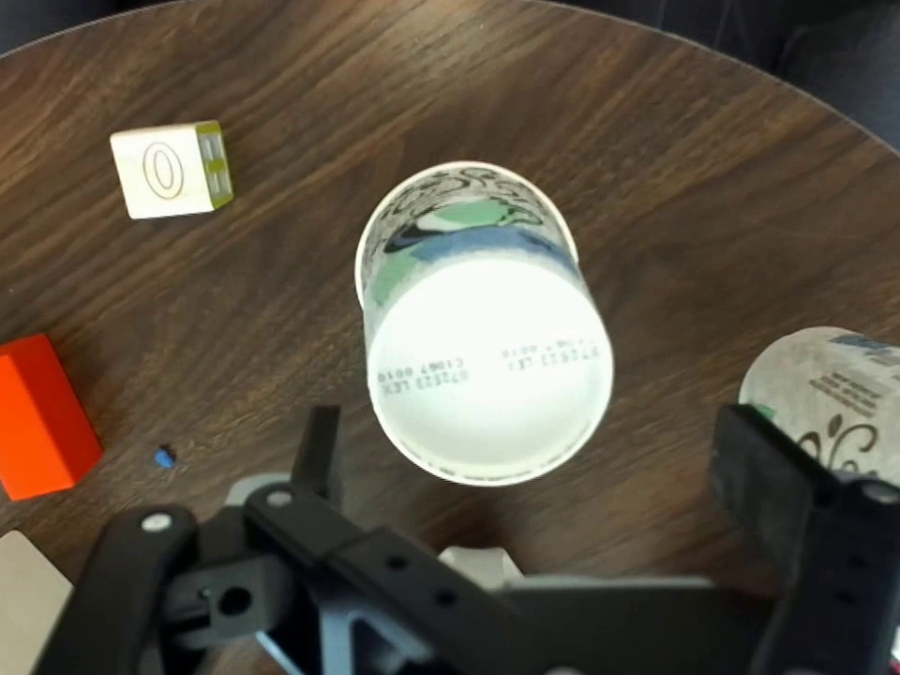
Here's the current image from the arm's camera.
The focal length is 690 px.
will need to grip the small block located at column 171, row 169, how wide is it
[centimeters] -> 3.9 centimetres
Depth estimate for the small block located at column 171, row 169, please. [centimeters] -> 23.9 centimetres
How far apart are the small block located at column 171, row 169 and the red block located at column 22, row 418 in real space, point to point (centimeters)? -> 11.8 centimetres
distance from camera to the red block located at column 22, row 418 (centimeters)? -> 27.1 centimetres
